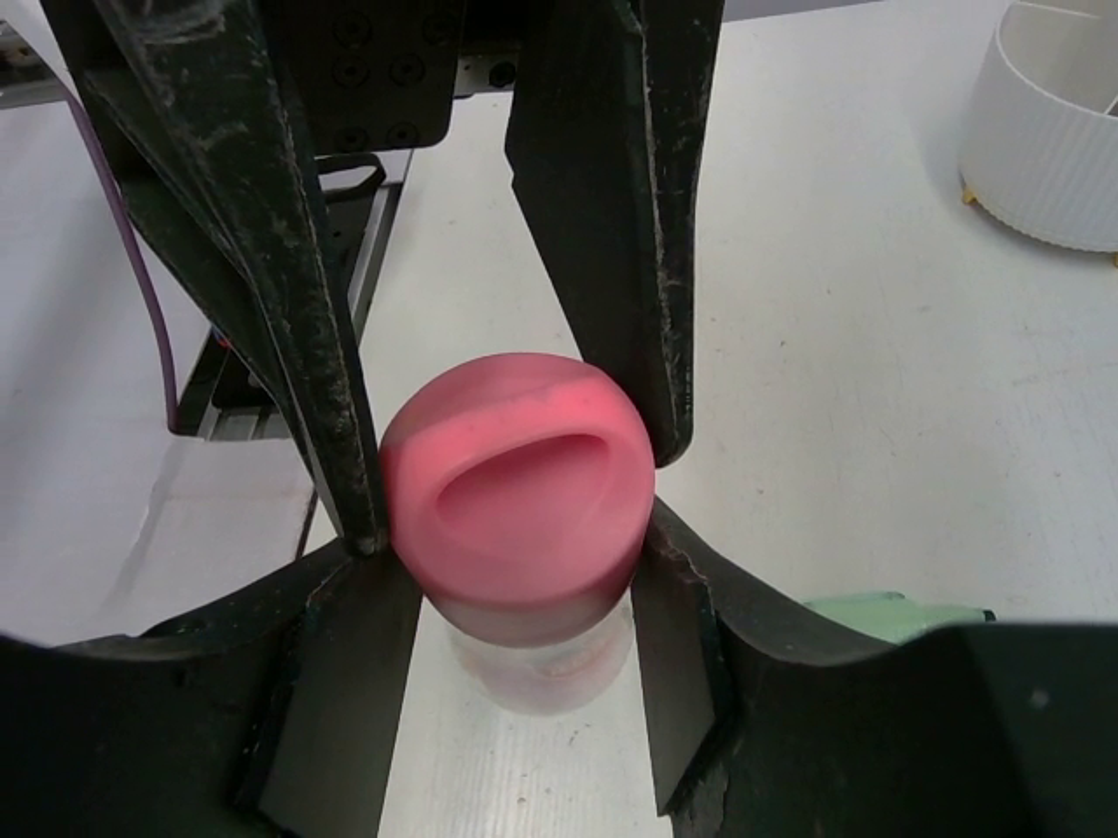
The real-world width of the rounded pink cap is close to 3.7 cm.
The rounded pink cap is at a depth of 9.5 cm.
